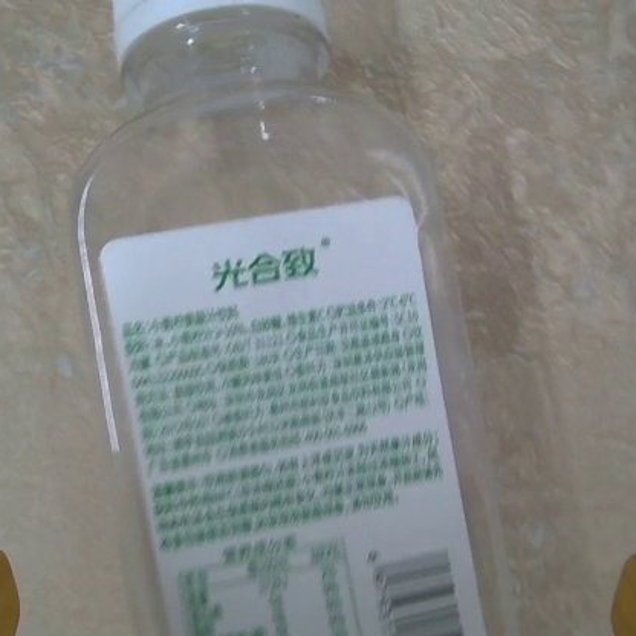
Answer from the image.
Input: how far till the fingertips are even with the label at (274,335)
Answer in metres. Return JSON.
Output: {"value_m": 0.022}
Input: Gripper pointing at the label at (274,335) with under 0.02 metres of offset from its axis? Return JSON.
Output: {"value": false}
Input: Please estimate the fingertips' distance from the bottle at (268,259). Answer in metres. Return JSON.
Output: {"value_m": 0.052}
